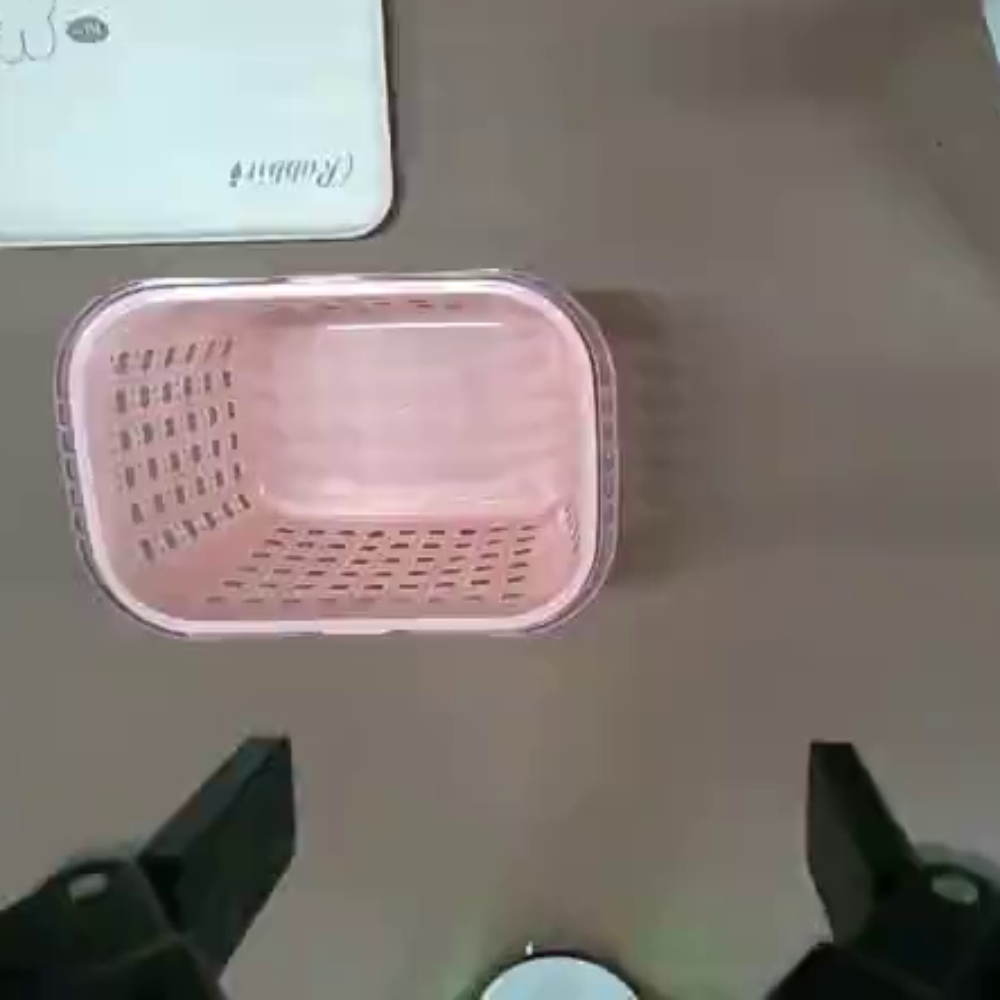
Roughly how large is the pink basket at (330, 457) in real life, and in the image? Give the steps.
Actual size ~ 29.6 cm
Edge pixels: (67, 459), (615, 450)
Size in the image = sqrt((615 - 67)**2 + (459 - 450)**2) = 548 px
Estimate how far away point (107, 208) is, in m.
0.609
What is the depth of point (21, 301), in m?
0.625
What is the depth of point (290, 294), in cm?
46.0
